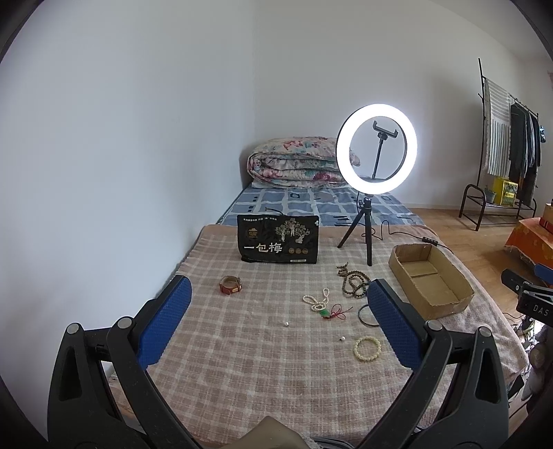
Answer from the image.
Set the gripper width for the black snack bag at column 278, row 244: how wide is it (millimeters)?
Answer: roughly 150 mm
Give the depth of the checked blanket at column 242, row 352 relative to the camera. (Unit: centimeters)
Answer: Depth: 35 cm.
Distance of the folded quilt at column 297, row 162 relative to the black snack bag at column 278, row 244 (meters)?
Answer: I get 0.86 m.
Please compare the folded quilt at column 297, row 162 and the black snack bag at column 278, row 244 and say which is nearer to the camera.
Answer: The black snack bag.
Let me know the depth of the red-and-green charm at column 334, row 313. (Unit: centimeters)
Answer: Close to 44 cm.
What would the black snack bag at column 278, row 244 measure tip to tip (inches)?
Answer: I'd guess 9 in.
